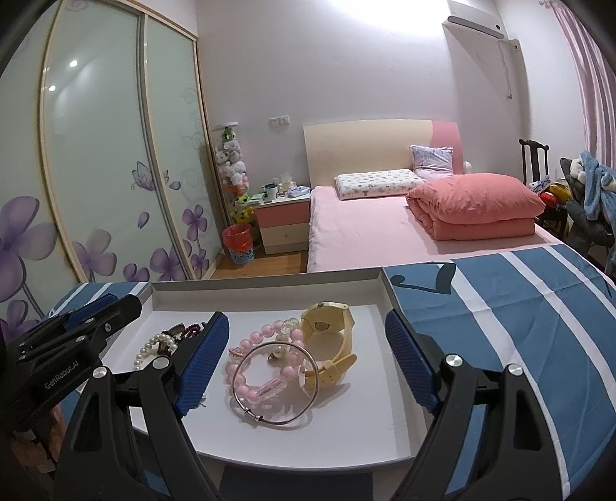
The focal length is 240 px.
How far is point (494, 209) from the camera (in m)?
0.822
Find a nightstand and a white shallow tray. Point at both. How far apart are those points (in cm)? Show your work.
Nightstand: pixel (283, 220), depth: about 191.9 cm
White shallow tray: pixel (366, 421), depth: about 13.7 cm
Offset across the image: about 44.0 cm
Depth offset = 191.9 - 13.7 = 178.2 cm
Distance = sqrt(offset across the image^2 + depth offset^2) = sqrt(44.0^2 + 178.2^2) = 183.6 cm
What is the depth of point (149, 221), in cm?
120.4
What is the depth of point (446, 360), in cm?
6.7
